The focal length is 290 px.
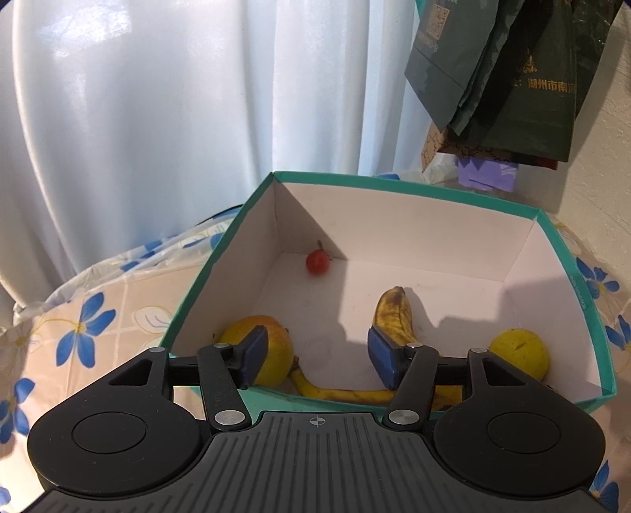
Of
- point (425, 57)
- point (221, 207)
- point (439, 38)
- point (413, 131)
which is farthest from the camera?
point (413, 131)

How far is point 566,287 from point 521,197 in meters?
0.35

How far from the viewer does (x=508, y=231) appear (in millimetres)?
263

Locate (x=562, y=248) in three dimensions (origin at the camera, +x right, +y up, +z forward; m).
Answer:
(0.225, 0.011, 0.199)

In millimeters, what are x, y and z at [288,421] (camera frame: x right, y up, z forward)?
(-6, -37, 60)

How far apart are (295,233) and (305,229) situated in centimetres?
1.4

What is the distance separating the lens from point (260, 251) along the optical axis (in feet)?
0.94

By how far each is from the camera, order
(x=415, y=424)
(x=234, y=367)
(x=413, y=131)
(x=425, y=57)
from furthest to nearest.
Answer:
(x=413, y=131), (x=425, y=57), (x=234, y=367), (x=415, y=424)

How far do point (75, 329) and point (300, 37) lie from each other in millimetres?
470

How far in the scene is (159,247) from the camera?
37.2 cm

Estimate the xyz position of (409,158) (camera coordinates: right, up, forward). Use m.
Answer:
(0.183, 0.201, 0.535)

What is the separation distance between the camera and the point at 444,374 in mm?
87

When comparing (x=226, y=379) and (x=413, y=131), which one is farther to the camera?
(x=413, y=131)

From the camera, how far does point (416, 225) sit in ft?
0.95

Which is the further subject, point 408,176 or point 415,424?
point 408,176

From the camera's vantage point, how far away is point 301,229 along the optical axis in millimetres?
325

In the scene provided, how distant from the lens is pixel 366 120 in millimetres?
440

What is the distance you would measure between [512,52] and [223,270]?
0.34 m

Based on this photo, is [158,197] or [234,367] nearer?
[234,367]

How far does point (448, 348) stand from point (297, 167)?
346 mm

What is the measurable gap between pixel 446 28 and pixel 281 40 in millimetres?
209

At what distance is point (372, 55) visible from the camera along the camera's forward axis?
36.5 cm

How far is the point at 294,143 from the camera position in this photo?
42.5 centimetres
